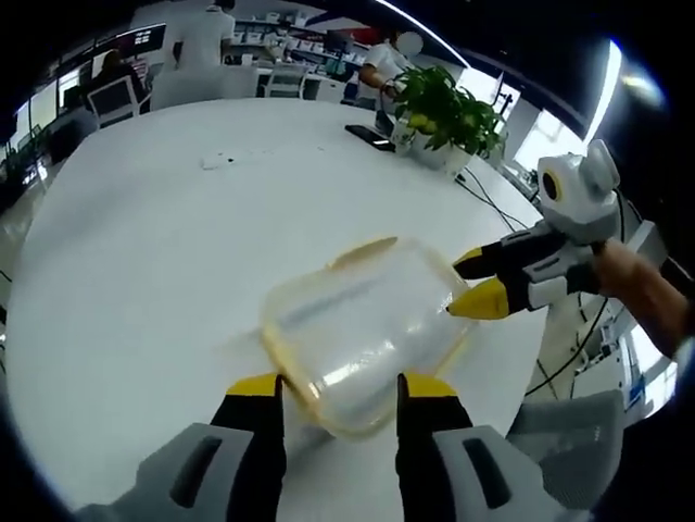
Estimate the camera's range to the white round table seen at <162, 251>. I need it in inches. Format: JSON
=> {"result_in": 7.7}
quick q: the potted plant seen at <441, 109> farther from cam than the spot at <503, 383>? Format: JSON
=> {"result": true}
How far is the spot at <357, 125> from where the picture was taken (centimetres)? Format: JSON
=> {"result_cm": 66.0}
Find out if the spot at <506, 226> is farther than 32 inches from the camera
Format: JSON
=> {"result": false}
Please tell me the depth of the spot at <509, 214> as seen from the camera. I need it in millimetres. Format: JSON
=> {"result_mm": 695}
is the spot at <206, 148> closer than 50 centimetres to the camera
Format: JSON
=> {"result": true}
